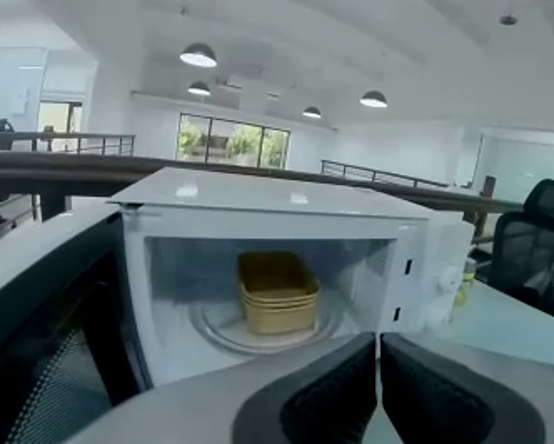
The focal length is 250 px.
**Question:** Give me the depth of the point at <423, 37>. Answer in a sentence.
**Answer:** Relative to the camera, the point at <423, 37> sits at a depth of 10.9 feet.

**Question:** If you stretched a string from the point at <423, 37> straight to the point at <284, 25>, how long would it be? Answer in a sentence.
**Answer:** The distance separating the point at <423, 37> and the point at <284, 25> is roughly 8.4 feet.

**Question:** What's the 3D distance the point at <229, 15> to the point at <397, 251>? Answer in a sentence.
**Answer:** The direct distance between the point at <229, 15> and the point at <397, 251> works out to 17.6 feet.

**Question:** I want to know how far the point at <284, 25> is from the camera. Answer in a sentence.
**Answer:** The point at <284, 25> has a depth from the camera of 13.6 feet.

